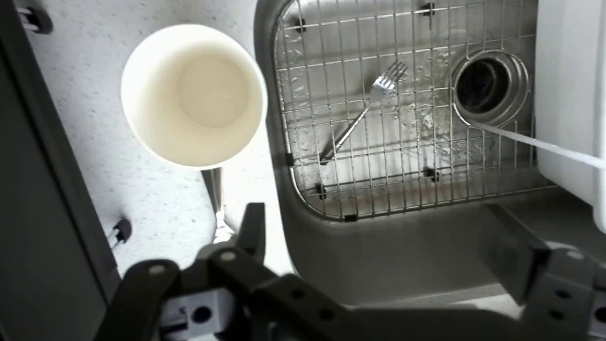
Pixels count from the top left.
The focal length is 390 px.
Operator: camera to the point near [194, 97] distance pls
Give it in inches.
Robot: Somewhere near 14.0 inches.
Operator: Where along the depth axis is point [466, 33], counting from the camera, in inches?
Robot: It's 23.4 inches away.
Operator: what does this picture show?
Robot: A top-down view of a metal sink with a wire rack and a fork in it, a white cup and another metal utensil on the speckled counter, and black gripper parts along the bottom edge.
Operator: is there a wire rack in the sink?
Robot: yes, there is
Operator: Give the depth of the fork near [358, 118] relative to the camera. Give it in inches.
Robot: The fork near [358, 118] sits about 23.3 inches away.
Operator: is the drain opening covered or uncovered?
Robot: The drain opening is uncovered.
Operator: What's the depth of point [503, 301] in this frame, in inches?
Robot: About 18.1 inches from the camera.
